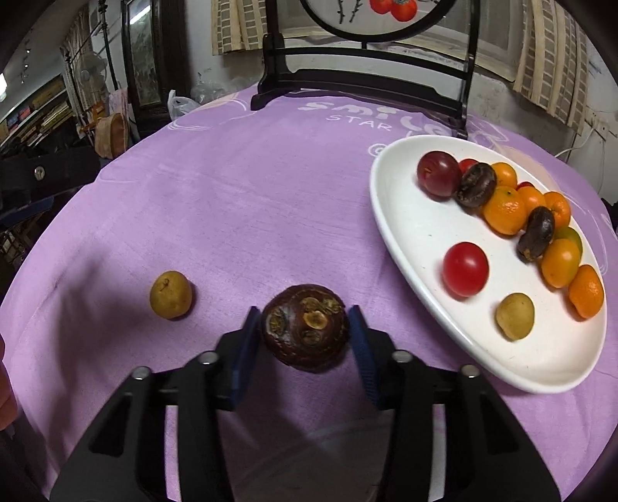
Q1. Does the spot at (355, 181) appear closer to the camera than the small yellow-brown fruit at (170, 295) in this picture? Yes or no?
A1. No

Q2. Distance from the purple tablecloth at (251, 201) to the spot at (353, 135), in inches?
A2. My estimate is 6.0 in.

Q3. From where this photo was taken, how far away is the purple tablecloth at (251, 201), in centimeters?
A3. It's about 18.5 cm away.

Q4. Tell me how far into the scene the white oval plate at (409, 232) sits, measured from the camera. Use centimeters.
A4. About 14.9 cm from the camera.

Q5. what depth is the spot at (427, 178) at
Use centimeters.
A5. 16.5 cm, roughly.

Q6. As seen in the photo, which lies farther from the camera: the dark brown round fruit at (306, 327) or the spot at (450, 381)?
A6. My answer is the dark brown round fruit at (306, 327).

